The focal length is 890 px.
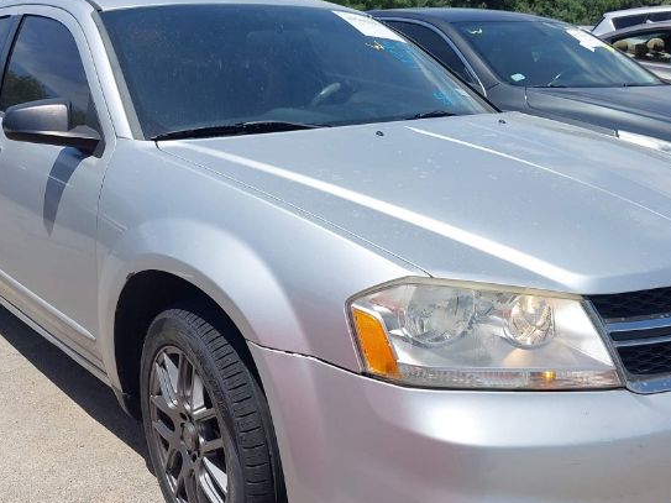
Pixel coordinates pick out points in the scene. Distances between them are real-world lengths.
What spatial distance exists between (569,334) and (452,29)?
186 inches

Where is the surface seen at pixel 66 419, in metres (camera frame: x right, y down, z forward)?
(-1.13, 0.71, 3.74)

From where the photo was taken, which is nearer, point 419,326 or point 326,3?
point 419,326

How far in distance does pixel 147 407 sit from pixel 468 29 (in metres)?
4.42

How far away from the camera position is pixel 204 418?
2.60m

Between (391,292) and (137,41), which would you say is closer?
(391,292)

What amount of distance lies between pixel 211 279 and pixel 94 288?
787mm

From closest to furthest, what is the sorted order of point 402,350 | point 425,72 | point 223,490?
1. point 402,350
2. point 223,490
3. point 425,72

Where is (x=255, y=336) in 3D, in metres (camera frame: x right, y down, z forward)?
(-0.21, 0.22, 2.28)

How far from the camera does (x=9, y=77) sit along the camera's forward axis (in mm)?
3889

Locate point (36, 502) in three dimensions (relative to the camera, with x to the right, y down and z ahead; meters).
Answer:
(-1.04, 0.88, 3.11)

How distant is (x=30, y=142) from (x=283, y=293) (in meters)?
1.58

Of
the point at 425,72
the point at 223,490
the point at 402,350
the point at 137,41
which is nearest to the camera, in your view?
the point at 402,350

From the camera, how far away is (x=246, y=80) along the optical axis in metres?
3.30

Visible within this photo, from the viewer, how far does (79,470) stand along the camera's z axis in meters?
3.33

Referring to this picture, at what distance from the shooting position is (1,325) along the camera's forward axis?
4840mm

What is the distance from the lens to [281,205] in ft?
7.90

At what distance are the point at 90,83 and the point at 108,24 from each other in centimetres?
31

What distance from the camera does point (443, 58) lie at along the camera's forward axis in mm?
6403

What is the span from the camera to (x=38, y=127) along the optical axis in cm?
304

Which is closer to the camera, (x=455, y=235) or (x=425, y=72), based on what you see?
(x=455, y=235)

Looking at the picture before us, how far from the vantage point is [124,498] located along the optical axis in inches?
124

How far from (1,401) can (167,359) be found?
1.54 m
